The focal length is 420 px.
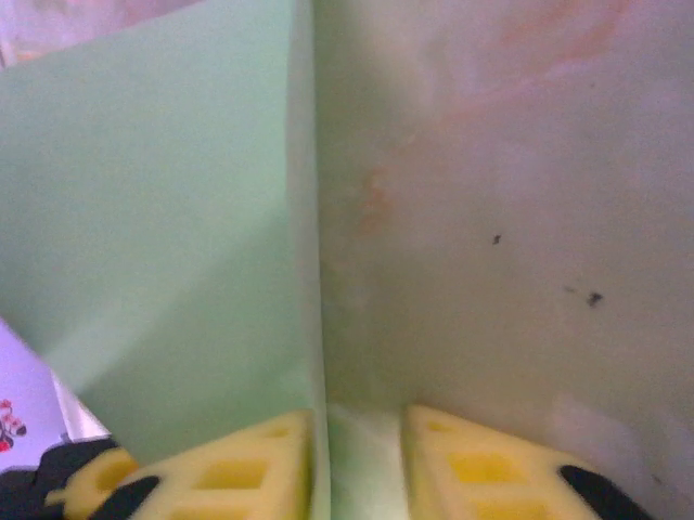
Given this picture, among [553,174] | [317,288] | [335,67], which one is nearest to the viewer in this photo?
[553,174]

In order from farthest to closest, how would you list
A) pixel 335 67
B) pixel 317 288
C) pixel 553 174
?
1. pixel 317 288
2. pixel 335 67
3. pixel 553 174

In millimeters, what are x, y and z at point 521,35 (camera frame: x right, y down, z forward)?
(24, -32, 60)

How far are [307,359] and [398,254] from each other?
0.152 feet

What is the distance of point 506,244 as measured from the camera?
0.07m

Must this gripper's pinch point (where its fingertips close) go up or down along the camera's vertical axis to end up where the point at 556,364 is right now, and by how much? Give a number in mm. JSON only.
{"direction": "up", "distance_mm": 20}

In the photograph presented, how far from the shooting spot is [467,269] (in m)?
0.07

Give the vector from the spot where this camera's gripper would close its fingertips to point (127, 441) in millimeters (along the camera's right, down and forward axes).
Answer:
(-65, 15, 26)

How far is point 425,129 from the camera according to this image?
7.4 cm

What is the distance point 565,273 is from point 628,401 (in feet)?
0.07

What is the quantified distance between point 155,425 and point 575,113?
125 millimetres

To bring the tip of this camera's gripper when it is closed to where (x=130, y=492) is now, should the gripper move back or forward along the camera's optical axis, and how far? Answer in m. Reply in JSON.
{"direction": "back", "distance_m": 0.032}

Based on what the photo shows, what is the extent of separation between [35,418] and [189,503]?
673mm

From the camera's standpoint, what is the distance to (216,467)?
7.1cm

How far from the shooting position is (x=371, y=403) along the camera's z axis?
10.2 cm

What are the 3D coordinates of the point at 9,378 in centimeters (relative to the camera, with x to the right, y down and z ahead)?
(-44.2, 15.3, 54.1)

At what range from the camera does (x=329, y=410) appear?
0.377 feet

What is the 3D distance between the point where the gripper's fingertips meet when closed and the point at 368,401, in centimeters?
1.0

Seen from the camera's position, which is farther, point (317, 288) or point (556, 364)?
point (317, 288)

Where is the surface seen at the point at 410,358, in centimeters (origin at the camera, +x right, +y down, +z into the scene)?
(1.3, 2.1, 9.0)

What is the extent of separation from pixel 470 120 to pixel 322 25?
0.04 metres

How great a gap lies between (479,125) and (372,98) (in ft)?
0.08

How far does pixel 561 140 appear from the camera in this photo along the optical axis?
0.06 metres

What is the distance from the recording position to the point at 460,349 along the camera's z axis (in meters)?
0.08

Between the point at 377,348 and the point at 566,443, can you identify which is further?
the point at 377,348

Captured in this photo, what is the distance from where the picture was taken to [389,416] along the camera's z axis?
3.87 inches

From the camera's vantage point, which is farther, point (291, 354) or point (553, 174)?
point (291, 354)
